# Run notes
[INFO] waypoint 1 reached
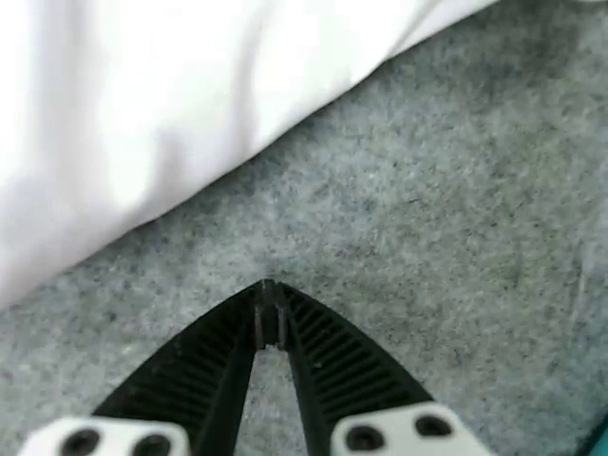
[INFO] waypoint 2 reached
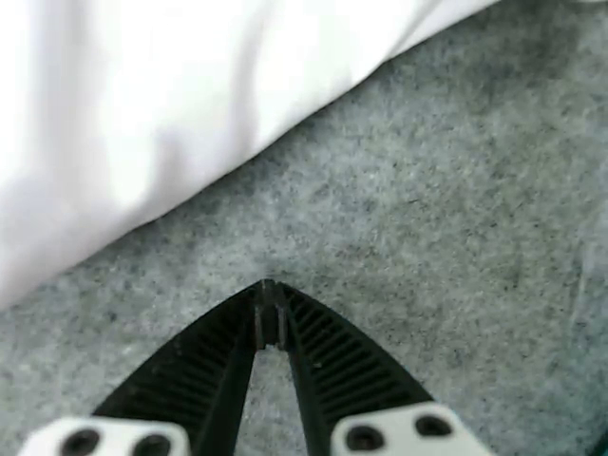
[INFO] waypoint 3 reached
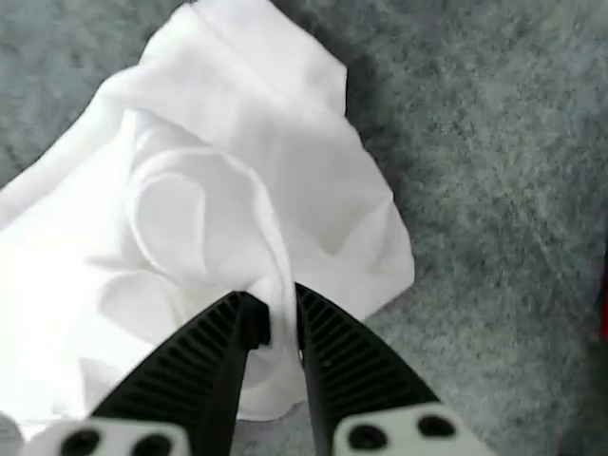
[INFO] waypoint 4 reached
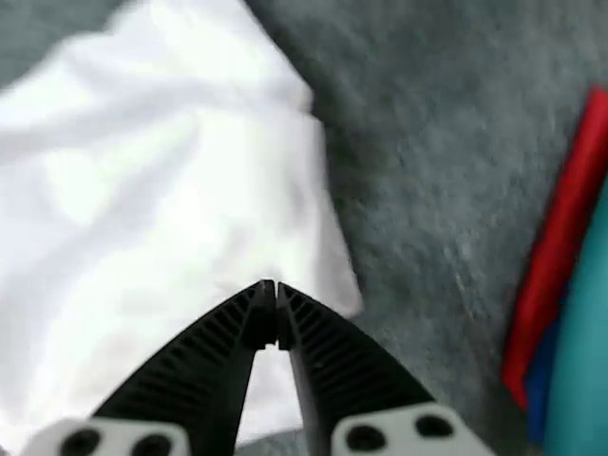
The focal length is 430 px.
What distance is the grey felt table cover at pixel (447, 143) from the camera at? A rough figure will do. ~180 millimetres
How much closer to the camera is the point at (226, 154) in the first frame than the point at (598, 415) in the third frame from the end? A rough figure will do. 44 millimetres
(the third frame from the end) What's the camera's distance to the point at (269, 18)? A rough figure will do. ~81 millimetres
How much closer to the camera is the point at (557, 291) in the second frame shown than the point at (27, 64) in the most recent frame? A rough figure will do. 33 millimetres
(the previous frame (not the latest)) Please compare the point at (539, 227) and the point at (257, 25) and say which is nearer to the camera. The point at (257, 25)
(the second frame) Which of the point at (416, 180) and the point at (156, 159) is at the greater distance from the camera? The point at (416, 180)
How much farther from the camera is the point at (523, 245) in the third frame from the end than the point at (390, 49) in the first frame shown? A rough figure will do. 29 millimetres
